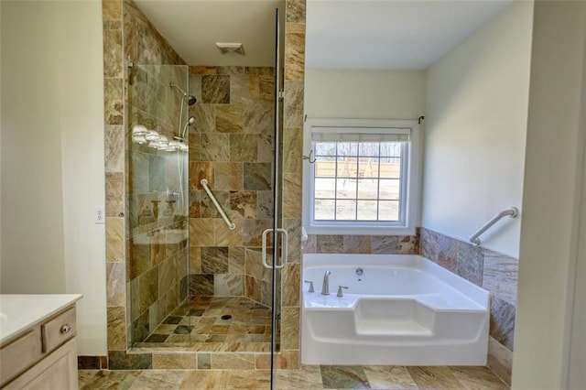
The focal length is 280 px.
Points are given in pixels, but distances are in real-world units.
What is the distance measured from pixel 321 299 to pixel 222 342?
2.79 ft

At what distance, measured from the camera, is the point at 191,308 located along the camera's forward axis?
2859mm

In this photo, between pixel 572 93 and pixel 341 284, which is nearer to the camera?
pixel 572 93

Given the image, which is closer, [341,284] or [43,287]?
[43,287]

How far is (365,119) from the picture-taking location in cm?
320

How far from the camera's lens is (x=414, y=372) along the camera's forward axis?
203 cm

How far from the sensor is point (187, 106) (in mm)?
2748

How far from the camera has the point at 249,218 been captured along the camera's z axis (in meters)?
3.13

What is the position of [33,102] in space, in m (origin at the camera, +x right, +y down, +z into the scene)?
(-1.70, -0.60, 1.83)

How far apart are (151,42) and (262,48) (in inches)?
37.4

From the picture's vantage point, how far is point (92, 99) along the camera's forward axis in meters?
1.91

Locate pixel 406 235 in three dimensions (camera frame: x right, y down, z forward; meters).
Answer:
(1.33, 0.47, 3.24)

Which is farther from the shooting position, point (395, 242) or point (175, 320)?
point (395, 242)

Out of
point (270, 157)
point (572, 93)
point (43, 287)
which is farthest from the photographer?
point (270, 157)

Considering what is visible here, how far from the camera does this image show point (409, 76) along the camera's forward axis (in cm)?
317

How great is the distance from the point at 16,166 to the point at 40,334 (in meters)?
1.27

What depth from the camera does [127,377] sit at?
1.91 metres

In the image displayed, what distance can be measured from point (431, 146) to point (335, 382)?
8.14ft

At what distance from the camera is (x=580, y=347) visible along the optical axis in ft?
1.36

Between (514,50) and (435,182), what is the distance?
1335 mm

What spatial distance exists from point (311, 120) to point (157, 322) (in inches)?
99.7

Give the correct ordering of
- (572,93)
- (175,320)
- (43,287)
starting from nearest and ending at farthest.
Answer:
(572,93) < (43,287) < (175,320)

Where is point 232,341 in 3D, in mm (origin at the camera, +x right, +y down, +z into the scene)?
(-480, 1159, 2199)
